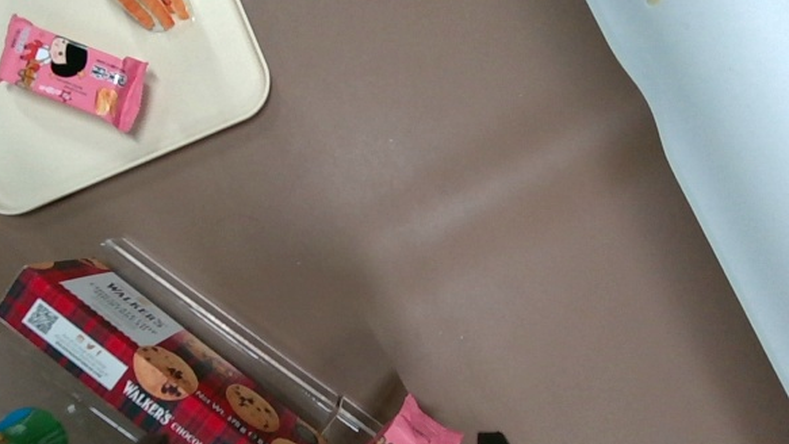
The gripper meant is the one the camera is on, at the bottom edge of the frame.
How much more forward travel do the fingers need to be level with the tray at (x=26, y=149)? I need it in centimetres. ~29.7 cm
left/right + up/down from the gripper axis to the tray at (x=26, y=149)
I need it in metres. 0.275 m left / 0.109 m up
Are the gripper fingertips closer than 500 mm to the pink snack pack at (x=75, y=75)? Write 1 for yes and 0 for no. 1
